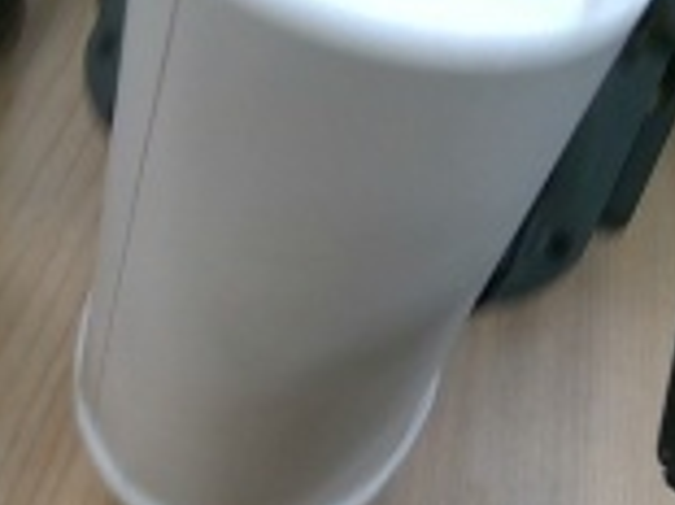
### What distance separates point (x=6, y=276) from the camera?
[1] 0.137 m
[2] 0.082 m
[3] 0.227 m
[3]

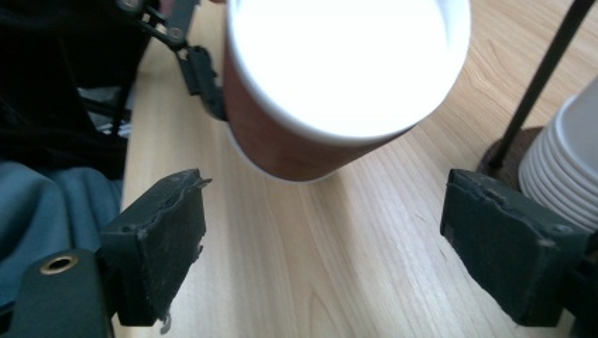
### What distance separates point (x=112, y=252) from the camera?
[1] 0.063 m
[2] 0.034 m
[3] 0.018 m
[1]

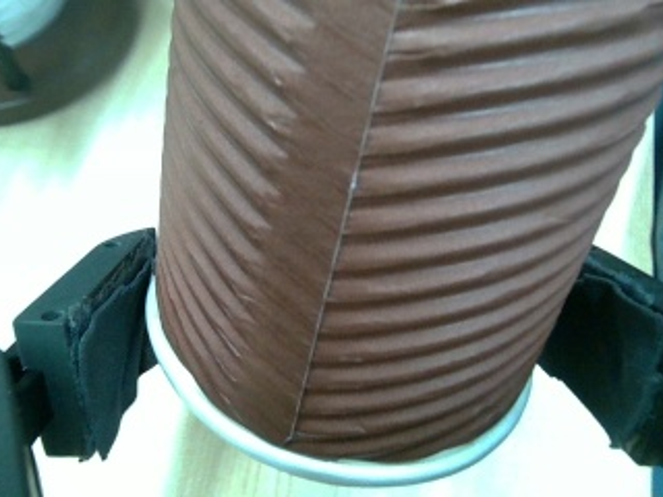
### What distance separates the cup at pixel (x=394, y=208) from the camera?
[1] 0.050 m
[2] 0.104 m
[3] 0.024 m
[1]

